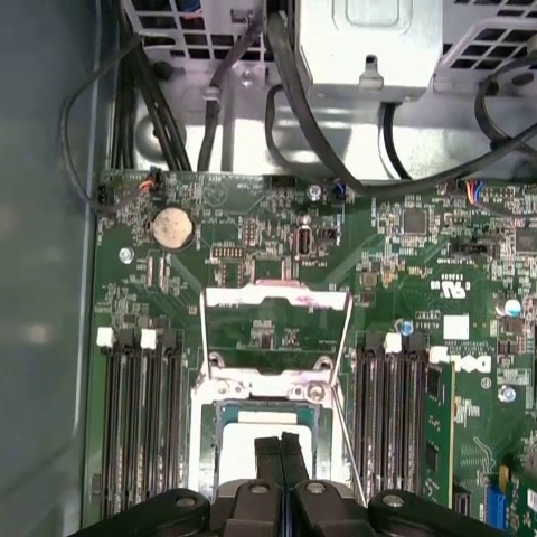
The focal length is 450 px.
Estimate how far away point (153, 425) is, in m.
0.22
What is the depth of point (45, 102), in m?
0.18
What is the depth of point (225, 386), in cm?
21.7
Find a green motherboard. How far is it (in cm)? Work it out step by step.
Pixel: (420, 274)
Endpoints: (91, 346), (534, 362)
Size in the image = √((534 - 91)² + (362 - 346)²) = 443 px
Actual size ≈ 22.5 cm
Distance from the camera = focal length × actual size / size in the image = 450 × 22.5 / 443 = 22.9 cm
